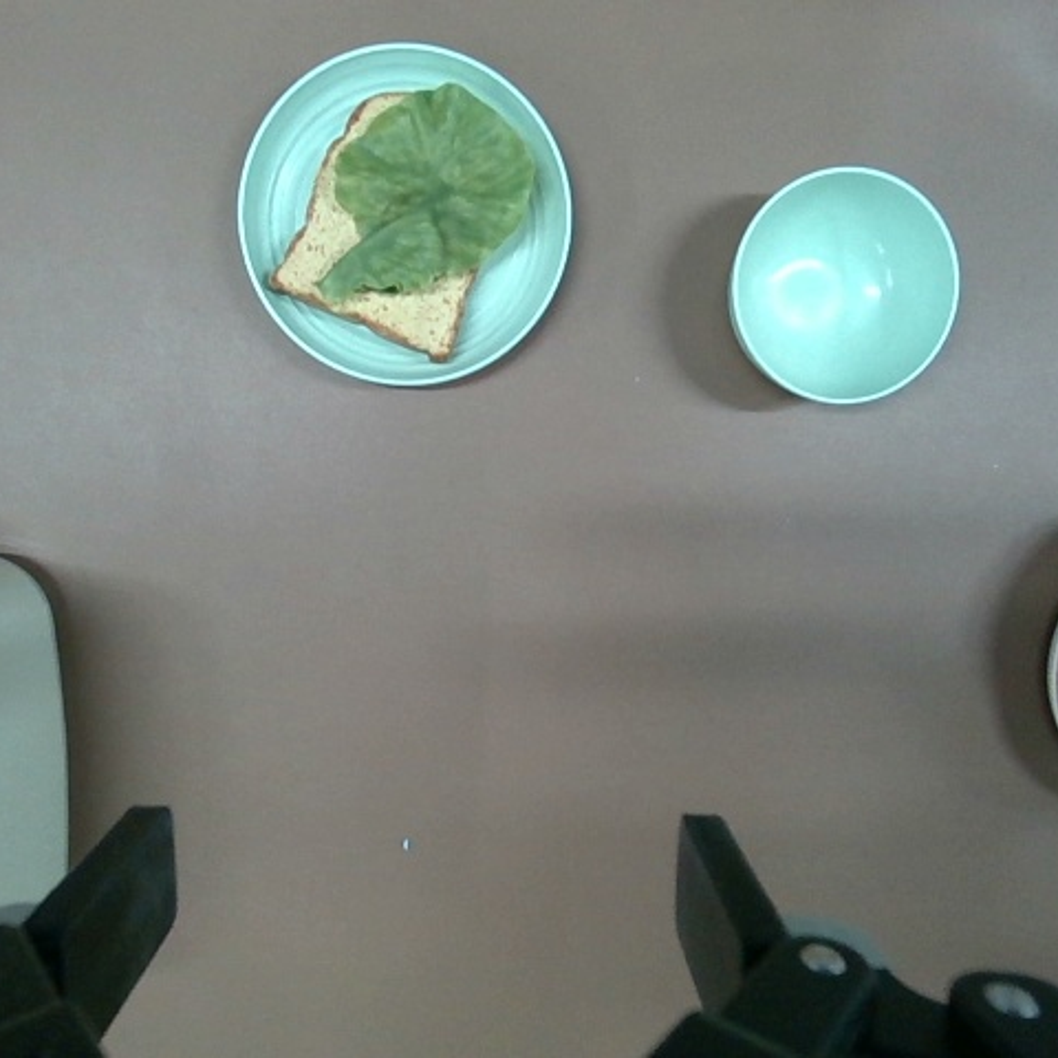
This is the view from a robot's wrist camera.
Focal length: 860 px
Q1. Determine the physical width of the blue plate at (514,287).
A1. 200 millimeters

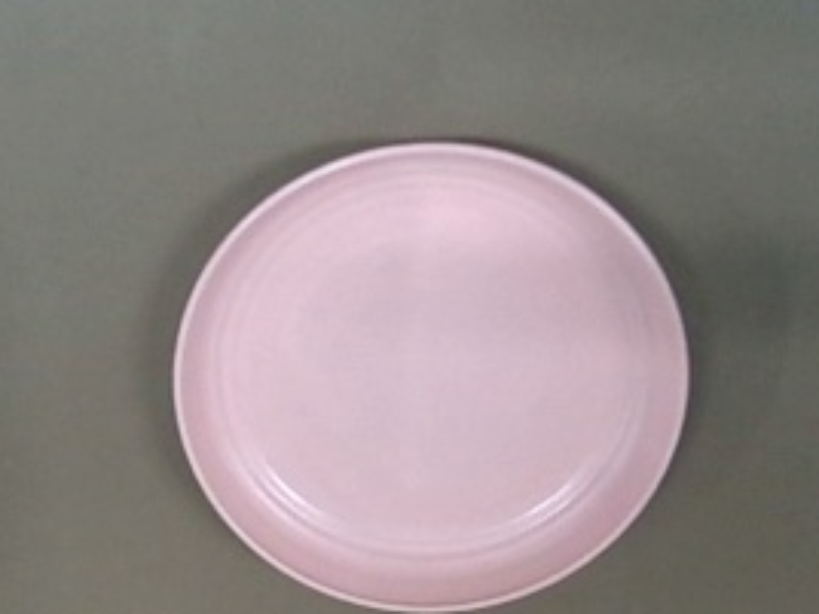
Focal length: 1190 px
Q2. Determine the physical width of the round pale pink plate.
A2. 200 millimeters

